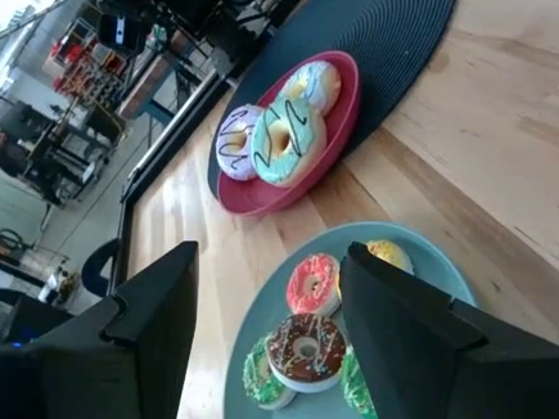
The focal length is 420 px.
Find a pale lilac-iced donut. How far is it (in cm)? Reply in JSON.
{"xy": [233, 138], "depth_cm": 47.6}
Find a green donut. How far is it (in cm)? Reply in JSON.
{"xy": [354, 386], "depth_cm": 22.1}
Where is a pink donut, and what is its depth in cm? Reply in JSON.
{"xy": [314, 298], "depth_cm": 28.2}
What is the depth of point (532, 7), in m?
0.287
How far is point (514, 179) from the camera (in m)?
0.235
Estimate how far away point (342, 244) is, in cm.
29.3
